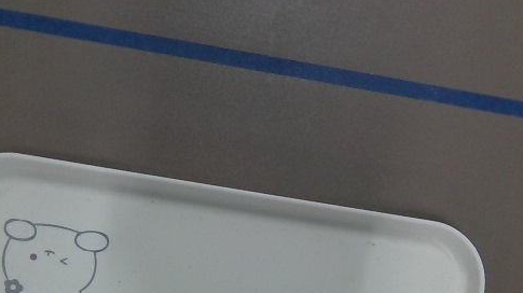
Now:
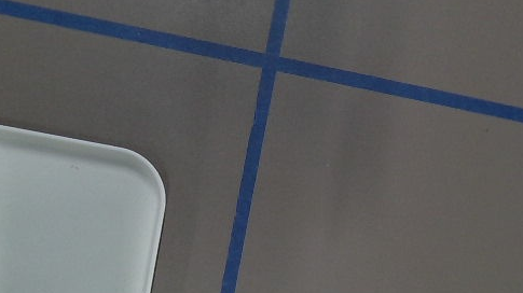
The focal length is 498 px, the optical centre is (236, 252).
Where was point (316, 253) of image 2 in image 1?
out of view
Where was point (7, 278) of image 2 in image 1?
out of view
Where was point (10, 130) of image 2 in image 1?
[308, 205]
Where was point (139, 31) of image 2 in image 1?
[438, 91]
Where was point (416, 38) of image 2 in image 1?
out of view
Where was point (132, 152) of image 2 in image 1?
[441, 225]
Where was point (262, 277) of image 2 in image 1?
out of view
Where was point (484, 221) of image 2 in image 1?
out of view
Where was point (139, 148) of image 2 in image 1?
[441, 219]
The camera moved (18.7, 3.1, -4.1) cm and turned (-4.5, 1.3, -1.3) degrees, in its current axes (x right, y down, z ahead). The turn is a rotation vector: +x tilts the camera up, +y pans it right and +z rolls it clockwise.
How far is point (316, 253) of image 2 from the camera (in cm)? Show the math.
Same point in image 1: out of view, so can't triangulate
Depth ≈ 36.0 cm
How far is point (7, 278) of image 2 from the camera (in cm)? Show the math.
Same point in image 1: out of view, so can't triangulate
Depth ≈ 34.2 cm
